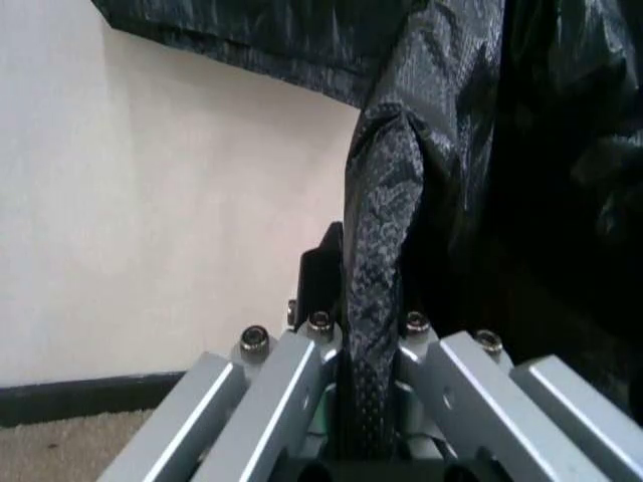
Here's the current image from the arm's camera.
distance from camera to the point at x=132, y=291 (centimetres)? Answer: 42.0 centimetres or so.
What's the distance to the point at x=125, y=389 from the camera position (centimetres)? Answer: 47.1 centimetres, roughly.
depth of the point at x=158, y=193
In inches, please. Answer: Depth: 15.0 inches.
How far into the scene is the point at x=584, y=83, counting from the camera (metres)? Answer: The depth is 0.129 metres.
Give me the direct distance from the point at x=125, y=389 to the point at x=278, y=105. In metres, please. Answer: Around 0.376 metres.
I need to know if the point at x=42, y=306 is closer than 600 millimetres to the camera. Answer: yes
